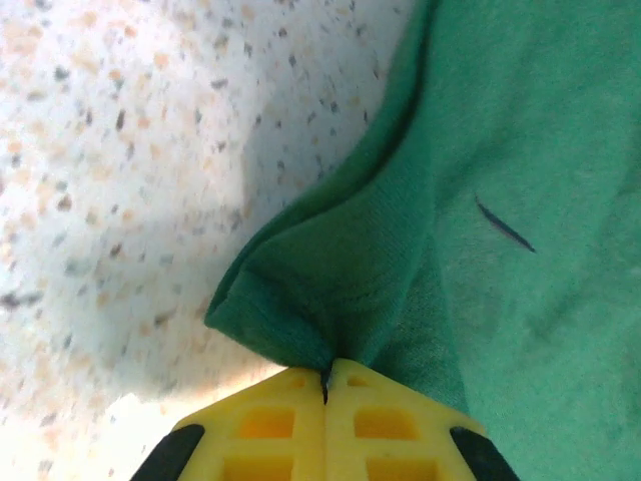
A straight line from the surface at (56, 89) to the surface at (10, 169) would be 1.6cm long.
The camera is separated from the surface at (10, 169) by 6.8cm.
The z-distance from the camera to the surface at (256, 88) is 8.2cm.
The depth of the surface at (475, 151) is 10.8cm.
